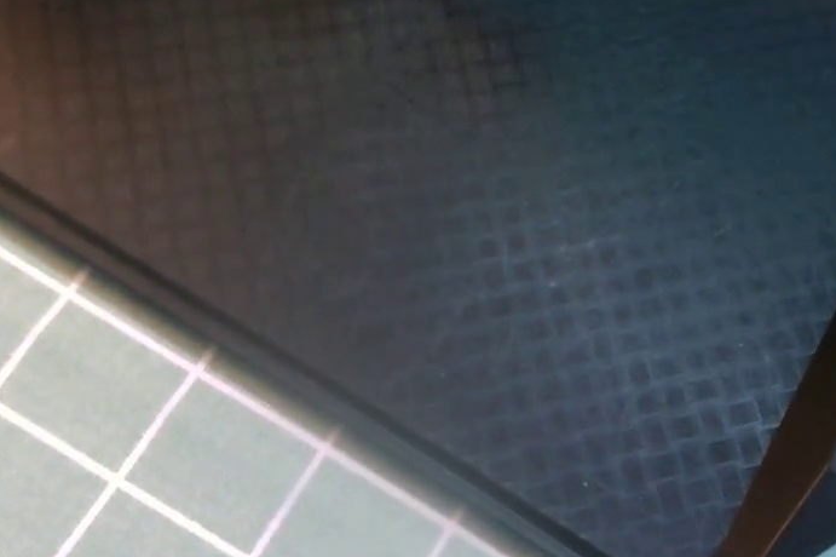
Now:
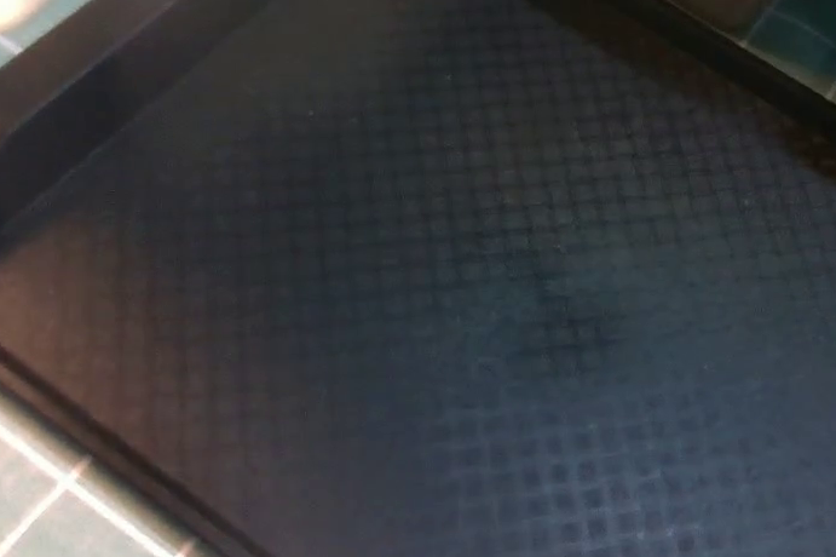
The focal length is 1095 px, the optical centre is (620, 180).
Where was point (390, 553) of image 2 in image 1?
[300, 274]
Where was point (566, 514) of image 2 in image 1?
[484, 230]
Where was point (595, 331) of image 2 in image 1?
[508, 44]
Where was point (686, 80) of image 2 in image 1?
out of view
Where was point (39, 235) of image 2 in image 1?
out of view
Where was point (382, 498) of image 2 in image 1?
[288, 220]
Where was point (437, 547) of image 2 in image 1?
[350, 267]
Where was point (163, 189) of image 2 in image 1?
out of view
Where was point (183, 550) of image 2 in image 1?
[78, 279]
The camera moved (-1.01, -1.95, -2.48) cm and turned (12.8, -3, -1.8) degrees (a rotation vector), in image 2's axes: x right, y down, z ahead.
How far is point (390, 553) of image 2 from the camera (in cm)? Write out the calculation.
Match in image 1: (300, 274)
Lens distortion: small
Without the rotation = (300, 274) rotated by (-12.8, 3, 1.8) degrees = (342, 517)
Parallax in x = 342 - 390 = -48 px
Pixels from centre = 342 - 620 = -278 px
Depth = (focal length * move right - pixels from centre * move ahead) / parallax = (1095 * (-1.01) - (-278) * (-2.48)) / (-48) = (-1105.95 - 689.44) / (-48) = -1795.39 / (-48) = 37.4 cm
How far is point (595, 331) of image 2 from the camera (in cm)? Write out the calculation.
Match in image 1: (508, 44)
Lens distortion: small
Without the rotation = (508, 44) rotated by (-12.8, 3, 1.8) degrees = (567, 287)
Parallax in y = 287 - 331 = -44 px
Pixels from centre = 287 - 180 = 107 px
Depth = (focal length * move down - pixels from centre * move ahead) / parallax = (1095 * (-1.95) - 107 * (-2.48)) / (-44) = (-2135.25 - (-265.36)) / (-44) = -1869.89 / (-44) = 42.5 cm
